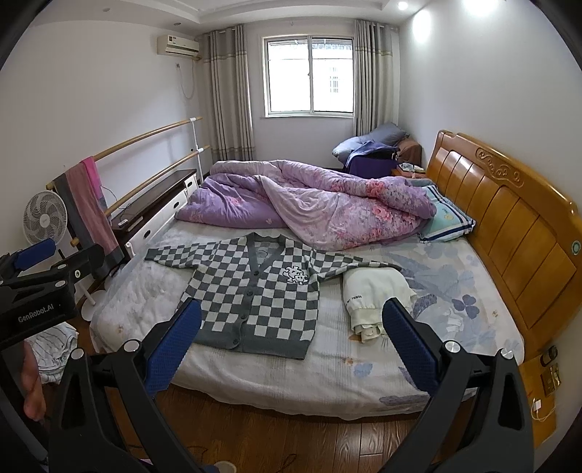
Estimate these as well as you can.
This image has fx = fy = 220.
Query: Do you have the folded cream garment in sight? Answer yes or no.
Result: Yes
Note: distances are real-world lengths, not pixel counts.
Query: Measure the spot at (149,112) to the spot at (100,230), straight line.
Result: Approx. 1.62 m
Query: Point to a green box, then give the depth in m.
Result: I'd need a view that shows the green box, and this one doesn't.
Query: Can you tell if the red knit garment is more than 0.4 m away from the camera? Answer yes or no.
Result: I can't tell, because I don't see any red knit garment.
